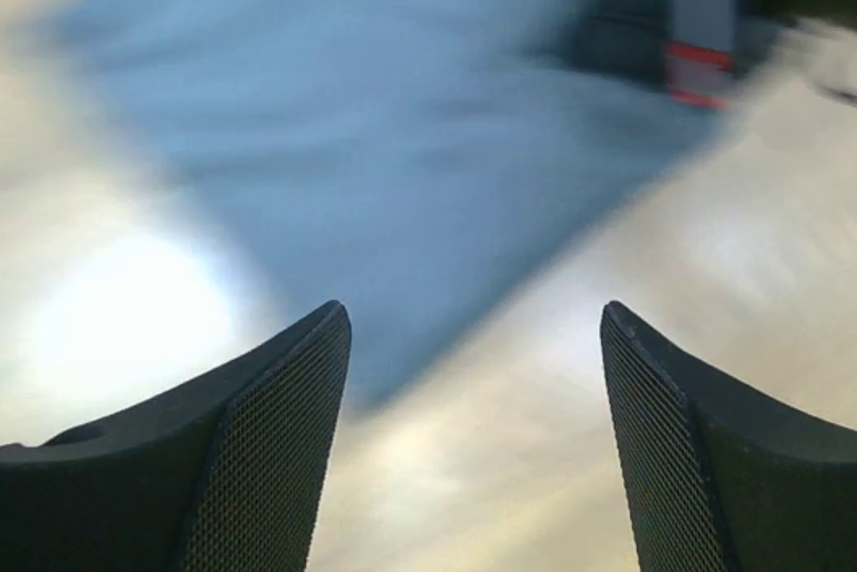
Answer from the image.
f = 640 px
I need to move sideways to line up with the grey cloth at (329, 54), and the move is 7 cm to the left.
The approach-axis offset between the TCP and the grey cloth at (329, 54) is 16 cm.
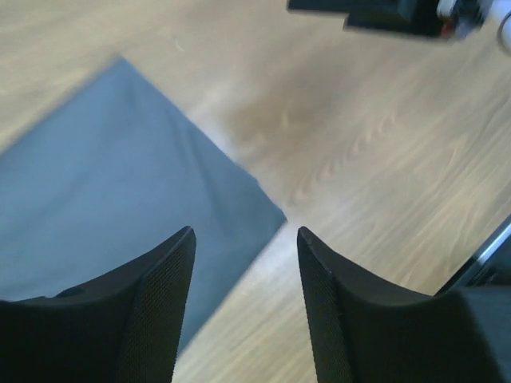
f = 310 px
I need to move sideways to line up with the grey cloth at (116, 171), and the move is 12 cm to the left.
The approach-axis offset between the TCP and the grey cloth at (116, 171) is 11 cm.
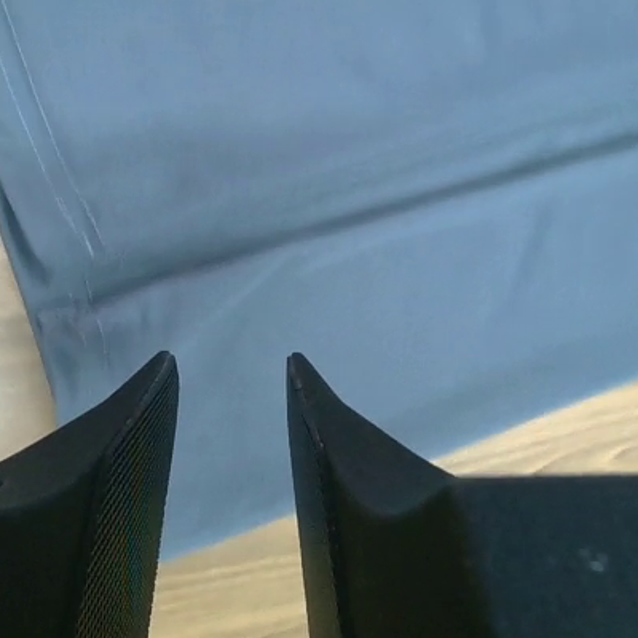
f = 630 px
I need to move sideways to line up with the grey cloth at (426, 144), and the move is 7 cm to the right.
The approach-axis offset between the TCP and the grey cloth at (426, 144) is 11 cm.
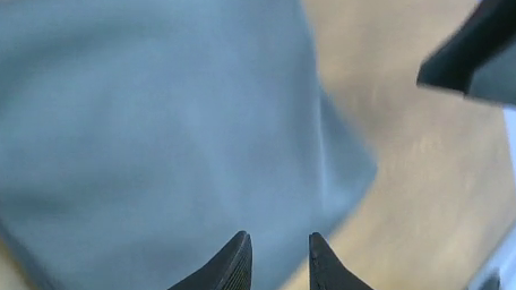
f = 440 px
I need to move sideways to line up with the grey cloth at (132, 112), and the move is 8 cm to the left.
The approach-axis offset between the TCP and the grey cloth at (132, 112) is 10 cm.
